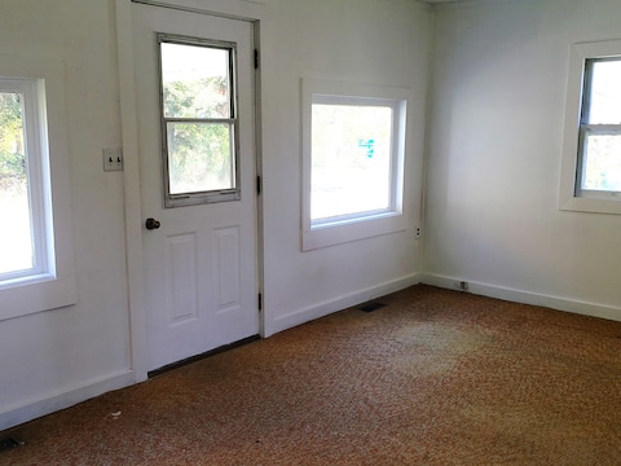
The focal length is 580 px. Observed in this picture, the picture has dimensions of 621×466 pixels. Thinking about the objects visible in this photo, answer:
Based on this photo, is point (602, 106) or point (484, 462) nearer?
point (484, 462)

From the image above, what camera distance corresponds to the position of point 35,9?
8.78ft

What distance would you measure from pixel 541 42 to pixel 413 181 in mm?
1496

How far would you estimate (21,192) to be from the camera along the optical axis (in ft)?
9.17

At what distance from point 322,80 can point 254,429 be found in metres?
2.51

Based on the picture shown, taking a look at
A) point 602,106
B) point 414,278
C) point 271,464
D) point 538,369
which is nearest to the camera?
point 271,464

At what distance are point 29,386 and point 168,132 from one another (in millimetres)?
1536

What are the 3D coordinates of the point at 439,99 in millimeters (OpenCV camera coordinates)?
(1139, -1186, 5156)

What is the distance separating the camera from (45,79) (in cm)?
273

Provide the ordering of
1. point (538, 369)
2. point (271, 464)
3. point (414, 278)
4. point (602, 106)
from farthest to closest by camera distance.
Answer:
point (414, 278) > point (602, 106) > point (538, 369) > point (271, 464)

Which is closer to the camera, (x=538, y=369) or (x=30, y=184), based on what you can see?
(x=30, y=184)

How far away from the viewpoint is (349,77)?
4430 millimetres

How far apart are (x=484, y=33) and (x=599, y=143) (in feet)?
4.25

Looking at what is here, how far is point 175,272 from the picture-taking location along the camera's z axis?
3.45 metres

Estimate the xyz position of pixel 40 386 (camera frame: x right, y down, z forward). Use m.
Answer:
(-1.35, 0.77, 2.87)

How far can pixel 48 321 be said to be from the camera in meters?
2.87

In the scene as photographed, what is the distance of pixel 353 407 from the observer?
3029 millimetres

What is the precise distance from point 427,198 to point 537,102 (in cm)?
125

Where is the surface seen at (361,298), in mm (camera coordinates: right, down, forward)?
(423, 543, 4823)

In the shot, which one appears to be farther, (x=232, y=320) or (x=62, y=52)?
(x=232, y=320)

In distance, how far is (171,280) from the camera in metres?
3.43

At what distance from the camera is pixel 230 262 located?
3.77 metres

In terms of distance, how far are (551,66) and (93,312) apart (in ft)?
12.3
